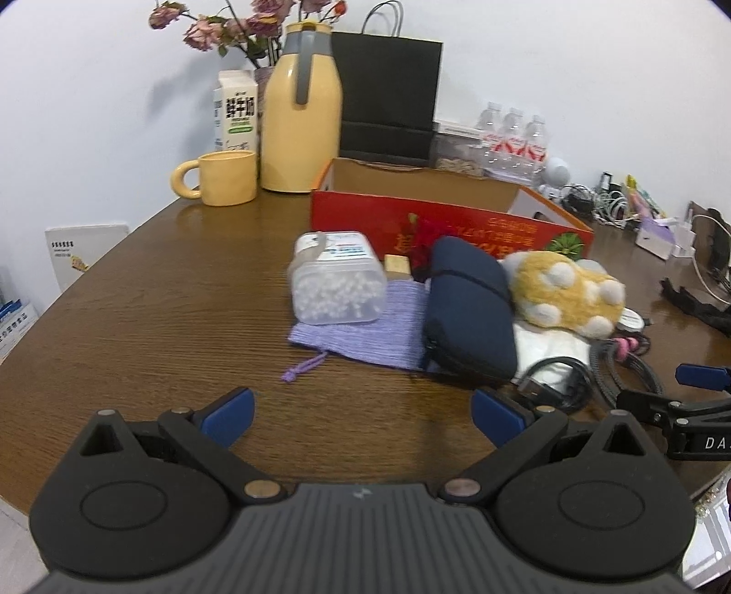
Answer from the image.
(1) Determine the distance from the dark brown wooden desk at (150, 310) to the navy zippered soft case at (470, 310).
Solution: Roughly 25.1 cm
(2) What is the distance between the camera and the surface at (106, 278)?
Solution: Roughly 28.4 cm
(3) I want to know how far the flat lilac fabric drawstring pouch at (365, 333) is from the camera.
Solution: Roughly 23.9 cm
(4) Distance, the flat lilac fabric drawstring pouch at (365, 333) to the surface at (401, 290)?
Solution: Roughly 6.1 cm
